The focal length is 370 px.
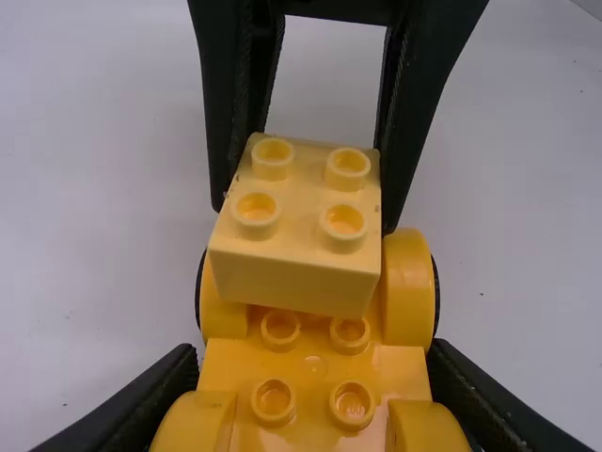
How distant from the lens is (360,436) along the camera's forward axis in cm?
7.4

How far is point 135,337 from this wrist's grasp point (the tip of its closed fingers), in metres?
0.053

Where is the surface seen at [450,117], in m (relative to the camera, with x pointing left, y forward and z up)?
(-0.076, 0.197, 0.061)

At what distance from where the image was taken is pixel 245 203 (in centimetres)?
7.3

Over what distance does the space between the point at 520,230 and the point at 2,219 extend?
0.647ft

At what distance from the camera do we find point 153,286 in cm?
11.9

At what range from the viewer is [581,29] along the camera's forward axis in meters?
0.295

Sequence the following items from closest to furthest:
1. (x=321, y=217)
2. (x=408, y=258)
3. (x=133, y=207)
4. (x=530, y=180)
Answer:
(x=321, y=217) < (x=408, y=258) < (x=133, y=207) < (x=530, y=180)

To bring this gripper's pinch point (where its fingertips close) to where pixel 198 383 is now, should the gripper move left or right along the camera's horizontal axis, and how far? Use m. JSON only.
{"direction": "left", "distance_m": 0.025}

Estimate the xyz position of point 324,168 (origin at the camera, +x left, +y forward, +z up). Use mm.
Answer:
(-3, 81, 14)

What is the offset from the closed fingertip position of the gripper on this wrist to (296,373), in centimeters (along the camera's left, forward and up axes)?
(0.3, -1.4, 0.3)

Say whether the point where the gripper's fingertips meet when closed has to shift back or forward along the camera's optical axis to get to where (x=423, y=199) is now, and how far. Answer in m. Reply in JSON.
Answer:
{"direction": "forward", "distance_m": 0.059}

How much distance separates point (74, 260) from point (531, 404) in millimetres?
149

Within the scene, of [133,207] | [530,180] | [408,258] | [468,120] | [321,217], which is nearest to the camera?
[321,217]

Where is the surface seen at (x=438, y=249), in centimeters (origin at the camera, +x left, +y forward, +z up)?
(-4.8, 13.7, -0.7)

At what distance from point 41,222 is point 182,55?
0.460 feet

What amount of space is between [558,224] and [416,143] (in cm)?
10.8

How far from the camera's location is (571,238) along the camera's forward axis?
144 millimetres

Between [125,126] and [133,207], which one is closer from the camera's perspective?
[133,207]

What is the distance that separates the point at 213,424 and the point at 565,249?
0.141 meters

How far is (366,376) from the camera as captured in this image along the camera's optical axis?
8.2cm

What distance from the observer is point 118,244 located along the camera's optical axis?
5.09 inches

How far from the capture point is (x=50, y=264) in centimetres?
12.2

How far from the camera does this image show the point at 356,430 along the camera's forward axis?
7.4 centimetres

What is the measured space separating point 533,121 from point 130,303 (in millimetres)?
216

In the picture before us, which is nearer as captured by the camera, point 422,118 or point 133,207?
point 422,118
